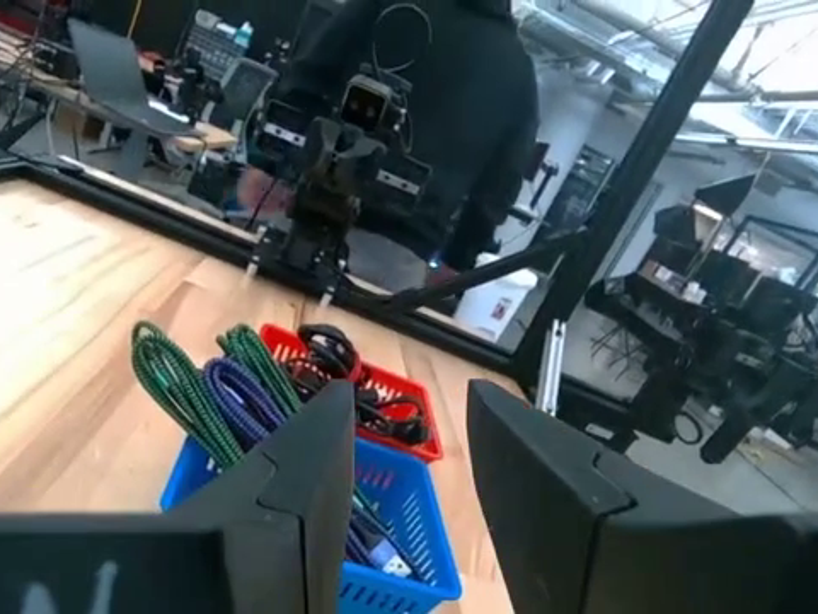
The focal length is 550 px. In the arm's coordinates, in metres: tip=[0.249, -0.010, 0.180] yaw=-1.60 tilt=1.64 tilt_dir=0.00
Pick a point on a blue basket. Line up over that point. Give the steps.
Blue basket: at (391, 474)
Going straight down, the gripper lands: below the picture
Error right in the picture ≈ 0.072 m
Error up in the picture ≈ 0.226 m
Picture right, in the arm's axes = (cos(yaw), sin(yaw)) = (cos(-1.60), sin(-1.60)) = (-0.029, -1.000)
Picture up, in the arm's axes = (-sin(yaw), cos(yaw)) = (1.000, -0.029)
Move = error right × picture right + error up × picture up = 0.072 × (-0.029, -1.000) + 0.226 × (1.000, -0.029) = (0.224, -0.079) m
New position = tip + move = (0.249, -0.010) + (0.224, -0.079) = (0.473, -0.089) m
Distance to move = √(0.224² + (-0.079)²) = 0.238 m
Lined up before moving (within 0.02 m)? 0.238 ≥ 0.02, so no
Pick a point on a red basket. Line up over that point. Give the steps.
Red basket: at (282, 335)
Going straight down, the gripper lands: below the picture
Error right in the picture ≈ -0.032 m
Error up in the picture ≈ 0.340 m
Picture right, in the arm's axes = (cos(yaw), sin(yaw)) = (cos(-1.60), sin(-1.60)) = (-0.029, -1.000)
Picture up, in the arm's axes = (-sin(yaw), cos(yaw)) = (1.000, -0.029)
Move = error right × picture right + error up × picture up = -0.032 × (-0.029, -1.000) + 0.340 × (1.000, -0.029) = (0.341, 0.022) m
New position = tip + move = (0.249, -0.010) + (0.341, 0.022) = (0.590, 0.012) m
Distance to move = √(0.341² + 0.022²) = 0.342 m
Lined up before moving (within 0.02 m)? 0.342 ≥ 0.02, so no
